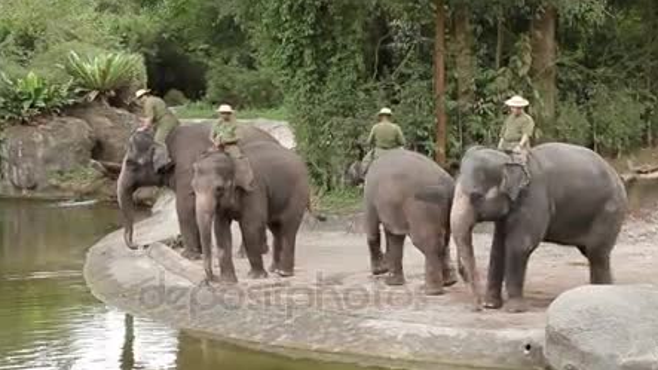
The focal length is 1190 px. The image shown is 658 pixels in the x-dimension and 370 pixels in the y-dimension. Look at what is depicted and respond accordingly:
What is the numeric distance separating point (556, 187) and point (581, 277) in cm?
226

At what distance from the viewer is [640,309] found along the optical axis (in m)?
10.9

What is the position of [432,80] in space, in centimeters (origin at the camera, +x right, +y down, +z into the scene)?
(173, -173, 2000)

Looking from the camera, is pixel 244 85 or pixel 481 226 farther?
pixel 244 85

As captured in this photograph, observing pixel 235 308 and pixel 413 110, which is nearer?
pixel 235 308

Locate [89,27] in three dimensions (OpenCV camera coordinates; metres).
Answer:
(-7.62, -5.02, 37.84)

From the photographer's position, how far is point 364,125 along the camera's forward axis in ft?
66.1

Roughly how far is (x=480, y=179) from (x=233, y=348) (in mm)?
3246

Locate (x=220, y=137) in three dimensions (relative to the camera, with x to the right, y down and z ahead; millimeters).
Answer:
(-1297, -569, 14244)

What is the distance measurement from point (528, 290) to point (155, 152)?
522 cm

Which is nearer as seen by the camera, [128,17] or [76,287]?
[76,287]

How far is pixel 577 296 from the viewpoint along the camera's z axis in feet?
36.7

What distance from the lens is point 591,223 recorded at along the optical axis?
13.0 meters

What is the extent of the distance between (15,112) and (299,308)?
18.7 metres

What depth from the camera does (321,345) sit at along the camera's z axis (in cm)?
1261

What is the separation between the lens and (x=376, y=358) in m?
12.2

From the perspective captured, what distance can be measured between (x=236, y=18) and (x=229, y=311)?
9869mm

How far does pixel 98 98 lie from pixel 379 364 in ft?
68.4

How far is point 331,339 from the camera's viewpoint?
12.6 m

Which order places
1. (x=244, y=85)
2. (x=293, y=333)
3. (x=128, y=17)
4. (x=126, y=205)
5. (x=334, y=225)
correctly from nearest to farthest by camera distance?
(x=293, y=333) → (x=126, y=205) → (x=334, y=225) → (x=244, y=85) → (x=128, y=17)

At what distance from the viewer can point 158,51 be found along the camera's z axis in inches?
1711

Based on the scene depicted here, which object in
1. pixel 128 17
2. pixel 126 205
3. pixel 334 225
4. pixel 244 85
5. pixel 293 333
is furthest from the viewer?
pixel 128 17

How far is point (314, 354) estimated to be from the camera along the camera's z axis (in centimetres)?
1250
